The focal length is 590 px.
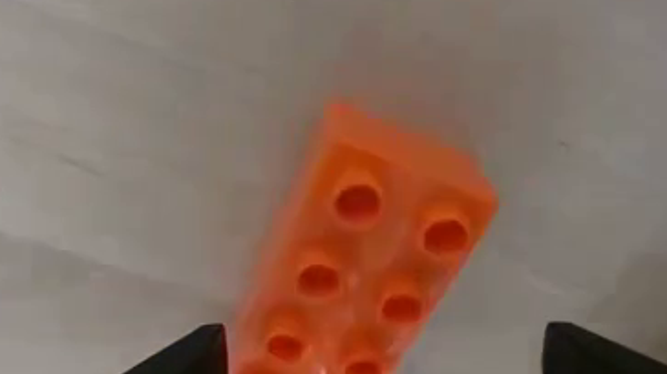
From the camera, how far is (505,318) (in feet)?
0.471

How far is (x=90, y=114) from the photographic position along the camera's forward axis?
119 mm

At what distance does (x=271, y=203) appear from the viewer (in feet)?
0.422

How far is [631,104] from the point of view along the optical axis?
4.70 inches

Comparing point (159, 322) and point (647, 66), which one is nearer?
point (647, 66)

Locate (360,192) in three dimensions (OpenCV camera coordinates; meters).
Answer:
(0.005, 0.001, 0.106)

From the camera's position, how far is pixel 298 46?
0.114 m

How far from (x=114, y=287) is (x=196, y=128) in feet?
0.153

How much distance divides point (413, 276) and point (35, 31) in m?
0.084

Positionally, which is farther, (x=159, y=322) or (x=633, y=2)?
(x=159, y=322)

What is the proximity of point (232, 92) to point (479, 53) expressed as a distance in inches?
1.88

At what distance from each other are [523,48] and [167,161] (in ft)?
0.242

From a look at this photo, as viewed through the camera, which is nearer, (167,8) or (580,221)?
(167,8)

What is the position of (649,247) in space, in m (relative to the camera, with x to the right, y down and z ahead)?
(0.072, 0.014, 0.134)

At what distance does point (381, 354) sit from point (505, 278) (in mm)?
38

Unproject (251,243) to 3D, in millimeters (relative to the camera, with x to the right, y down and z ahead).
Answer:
(-19, 13, 133)

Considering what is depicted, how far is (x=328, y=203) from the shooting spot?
4.08 inches

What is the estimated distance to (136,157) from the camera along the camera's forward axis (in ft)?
0.405

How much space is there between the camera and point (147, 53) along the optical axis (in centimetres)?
11.4

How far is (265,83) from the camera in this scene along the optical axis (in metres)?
0.117

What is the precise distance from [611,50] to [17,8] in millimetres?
110
